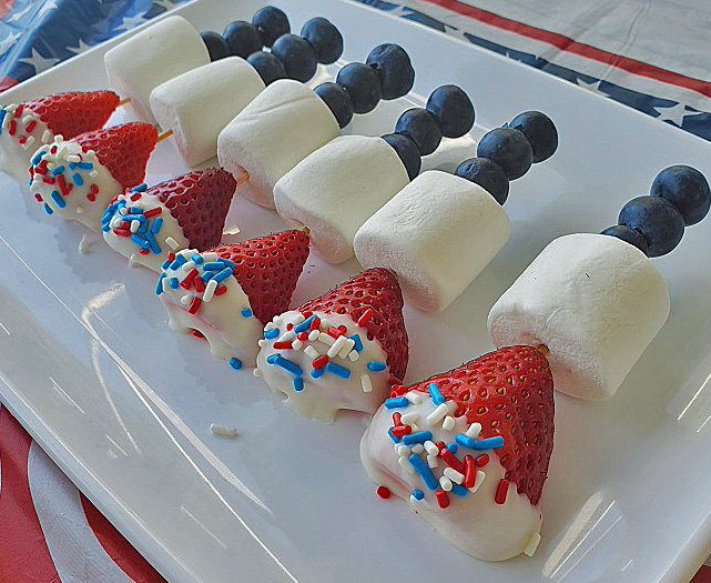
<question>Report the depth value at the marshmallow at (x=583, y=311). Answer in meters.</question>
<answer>0.234</answer>
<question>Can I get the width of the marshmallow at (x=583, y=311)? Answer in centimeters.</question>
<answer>3.0</answer>
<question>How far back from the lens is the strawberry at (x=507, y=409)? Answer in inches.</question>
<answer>8.6</answer>
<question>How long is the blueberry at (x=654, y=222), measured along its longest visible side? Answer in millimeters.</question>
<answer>12</answer>
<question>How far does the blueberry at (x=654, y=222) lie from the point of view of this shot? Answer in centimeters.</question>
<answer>25.5</answer>
